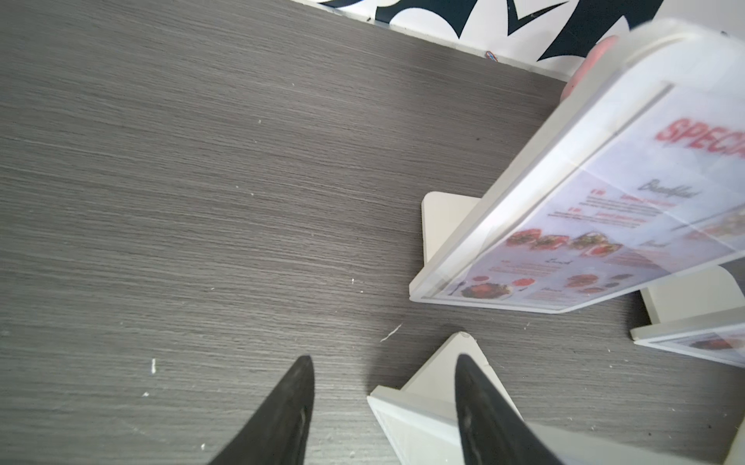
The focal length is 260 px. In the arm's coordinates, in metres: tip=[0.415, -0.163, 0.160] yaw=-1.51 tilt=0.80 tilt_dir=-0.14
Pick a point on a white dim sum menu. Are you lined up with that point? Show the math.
White dim sum menu: pixel (645, 215)
Going straight down, the gripper lands at: (346, 338)
Gap right in the image ≈ 0.125 m
Gap up in the image ≈ 0.061 m
Image right, in the arm's axes = (cos(yaw), sin(yaw)) = (cos(-1.51), sin(-1.51)) = (0.061, -0.998)
Image up, in the arm's axes = (-sin(yaw), cos(yaw)) = (0.998, 0.061)
Move = gap right × image right + gap up × image up = 0.125 × (0.061, -0.998) + 0.061 × (0.998, 0.061) = (0.069, -0.121) m
Target = tip + move = (0.415, -0.163) + (0.069, -0.121) = (0.484, -0.284) m
Distance to move = √(0.069² + (-0.121)²) = 0.139 m
Lined up (within 0.02 m)? 0.139 ≥ 0.02, so no
